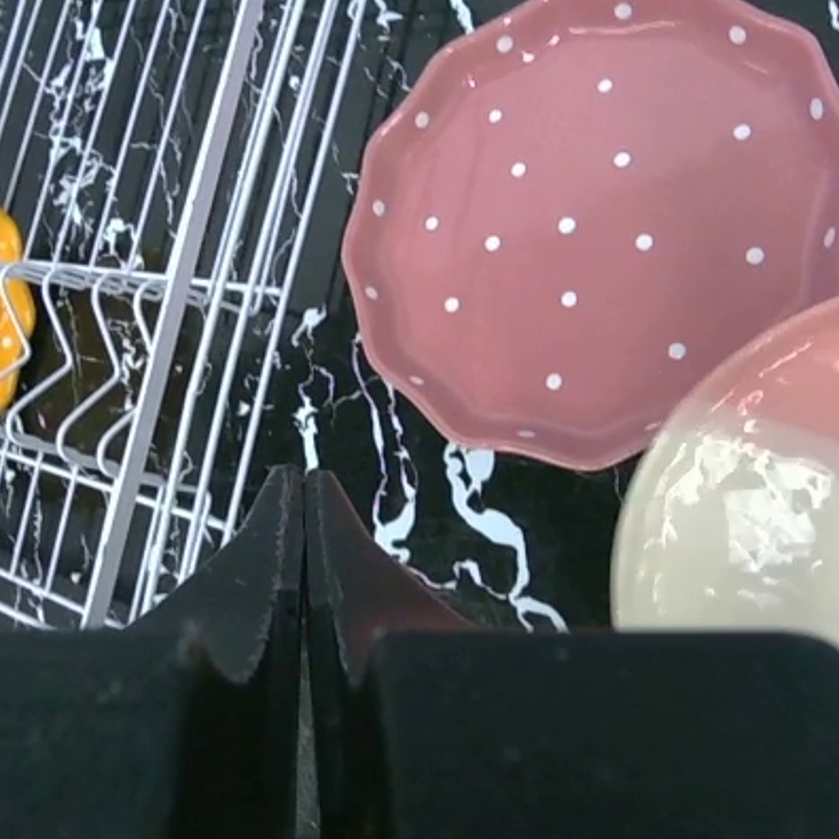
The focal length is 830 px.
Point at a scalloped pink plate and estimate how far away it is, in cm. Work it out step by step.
Location: (617, 181)
Edges: (382, 373), (814, 38)
Size in the image = sqrt((814 - 382)**2 + (373 - 38)**2) = 547 px
Physical size ~ 19.6 cm
Distance from the camera = focal length * physical size / size in the image = 830 * 19.6 / 547 = 29.7 cm
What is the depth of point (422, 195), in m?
0.370
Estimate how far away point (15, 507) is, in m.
0.478
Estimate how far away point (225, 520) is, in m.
0.404
